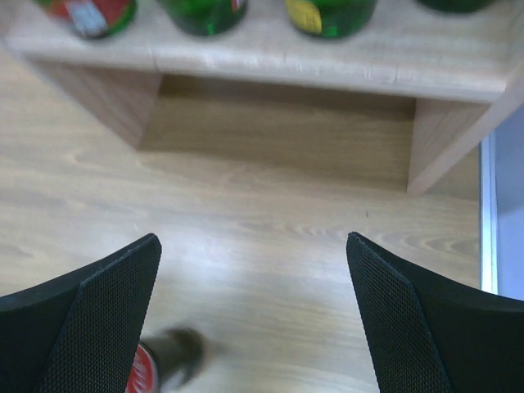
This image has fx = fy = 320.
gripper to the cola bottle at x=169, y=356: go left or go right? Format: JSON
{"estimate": "left"}
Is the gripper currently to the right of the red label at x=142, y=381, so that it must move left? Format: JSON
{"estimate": true}
